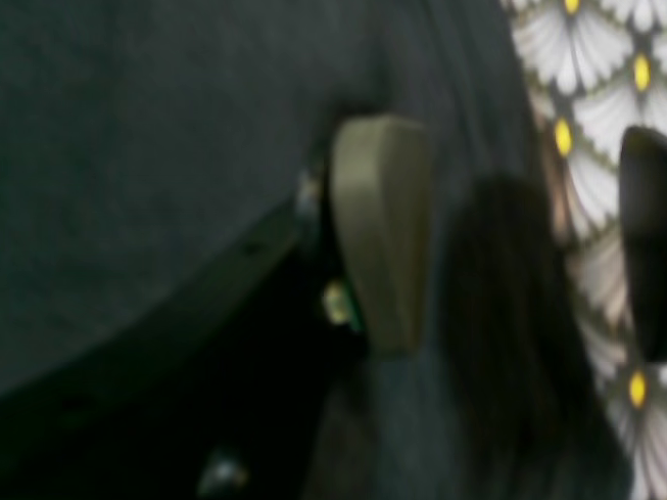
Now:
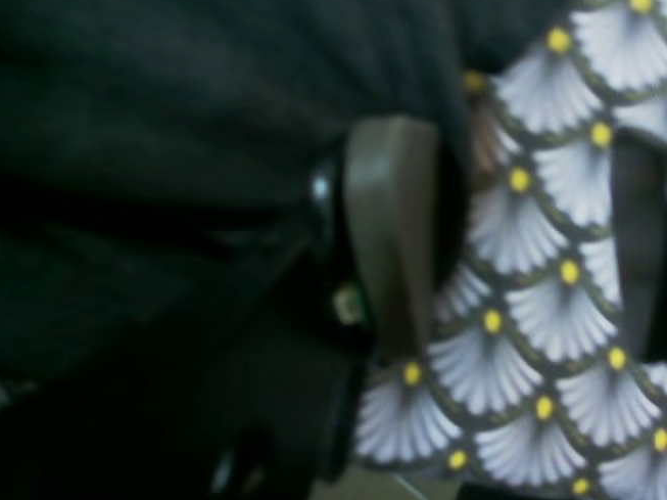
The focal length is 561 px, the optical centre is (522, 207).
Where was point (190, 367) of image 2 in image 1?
on the gripper
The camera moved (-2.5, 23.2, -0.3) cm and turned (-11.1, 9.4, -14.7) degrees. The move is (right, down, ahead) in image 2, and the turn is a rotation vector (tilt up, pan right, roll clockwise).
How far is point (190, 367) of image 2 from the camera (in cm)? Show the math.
In image 1: it moves with the camera, so can't triangulate
Depth by eye ≈ 6.0 cm
